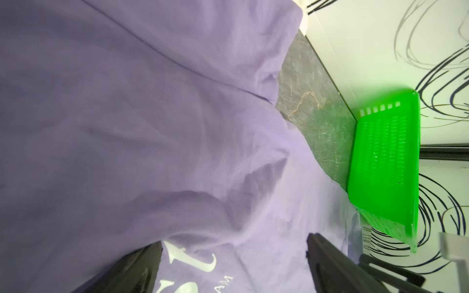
Q1. Going 1.5 inches along the direction the fingers point: short of the lavender t-shirt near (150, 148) still? Reply YES or NO.
A1. NO

Q2. How far to go forward till I'm level with the green basket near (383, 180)? Give it in inches. Number only.
A2. 6.9

Q3. how to center the jaws on the lavender t-shirt? left or right, up or down, how much
Give it in inches. Number only. Positive means right and down.
A3. -1.8, -1.8

